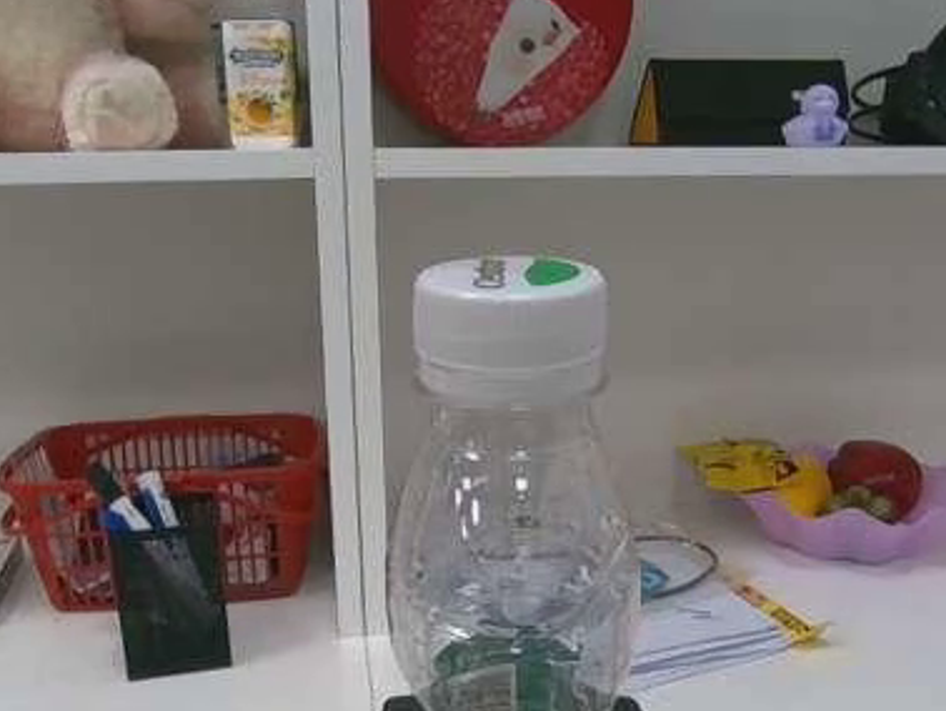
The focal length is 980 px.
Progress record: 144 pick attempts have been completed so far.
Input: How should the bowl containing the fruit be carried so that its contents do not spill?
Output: Keep it level and steady.
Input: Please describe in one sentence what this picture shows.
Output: A clear plastic bottle with a white cap stands in front of white shelves holding a red basket, a black pen holder, a bowl of fruit and assorted other items.
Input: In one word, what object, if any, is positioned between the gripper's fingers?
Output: Bottle
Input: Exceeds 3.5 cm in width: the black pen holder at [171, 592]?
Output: yes
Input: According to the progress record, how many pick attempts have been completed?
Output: 144 pick attempts
